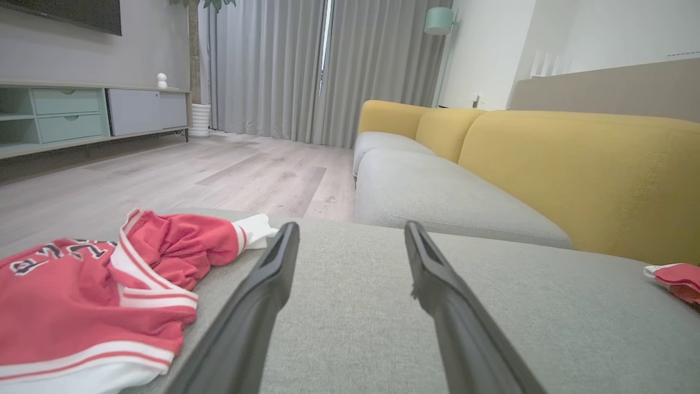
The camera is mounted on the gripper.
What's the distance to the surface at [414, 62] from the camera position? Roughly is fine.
Its depth is about 3.4 m.
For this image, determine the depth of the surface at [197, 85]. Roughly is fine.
Its depth is about 2.9 m.
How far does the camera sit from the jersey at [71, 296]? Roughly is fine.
It's roughly 0.2 m from the lens.
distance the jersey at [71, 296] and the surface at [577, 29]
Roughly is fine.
Roughly 2.4 m in a straight line.
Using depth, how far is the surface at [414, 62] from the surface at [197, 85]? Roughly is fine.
Straight line: 2.6 m.
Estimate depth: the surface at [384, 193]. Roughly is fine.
Looks like 0.8 m.
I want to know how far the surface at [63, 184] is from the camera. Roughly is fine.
Depth: 1.4 m.
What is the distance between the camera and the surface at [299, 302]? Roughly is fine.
Roughly 0.3 m from the viewpoint.
